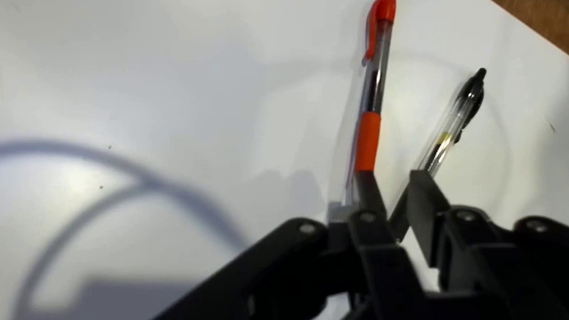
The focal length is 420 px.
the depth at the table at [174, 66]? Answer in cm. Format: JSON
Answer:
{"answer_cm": 20.9}
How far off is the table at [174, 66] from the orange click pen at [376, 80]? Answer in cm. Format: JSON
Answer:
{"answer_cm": 10.7}
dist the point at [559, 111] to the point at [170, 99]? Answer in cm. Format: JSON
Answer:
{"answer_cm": 25.8}
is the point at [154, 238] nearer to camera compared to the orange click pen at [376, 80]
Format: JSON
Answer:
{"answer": true}
